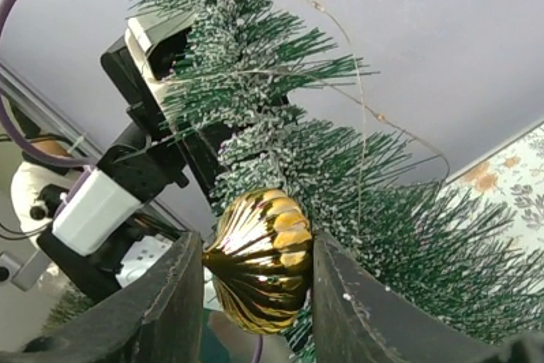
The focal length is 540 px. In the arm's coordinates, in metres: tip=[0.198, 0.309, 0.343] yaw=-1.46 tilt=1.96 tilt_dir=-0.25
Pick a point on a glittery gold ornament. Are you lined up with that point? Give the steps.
Glittery gold ornament: at (259, 258)
Going straight down, the gripper lands at: (254, 245)
Offset right in the picture ≈ 0.004 m
Offset up in the picture ≈ -0.016 m
Picture right, in the arm's axes = (cos(yaw), sin(yaw)) = (cos(-1.46), sin(-1.46)) = (0.111, -0.994)
Picture up, in the arm's axes = (-sin(yaw), cos(yaw)) = (0.994, 0.111)
Move = offset right · picture right + offset up · picture up = 0.004 · (0.111, -0.994) + (-0.016) · (0.994, 0.111) = (-0.015, -0.006) m
New position = tip + move = (0.198, 0.309) + (-0.015, -0.006) = (0.183, 0.303) m
Length of the move = √((-0.015)² + (-0.006)²) = 0.016 m
Lined up (within 0.02 m)? 0.016 < 0.02, so yes
